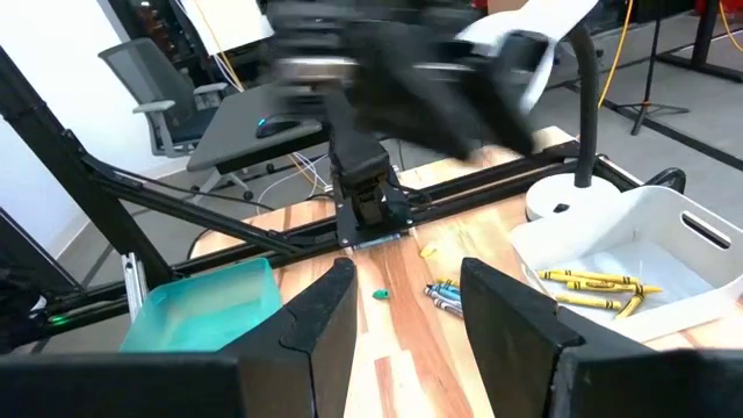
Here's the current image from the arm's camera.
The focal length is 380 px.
end effector aim correction toward the slanted yellow crayon located at [618, 279] - 264mm right, 171mm down.
fingertip plane to the slanted yellow crayon located at [618, 279] - 278mm.
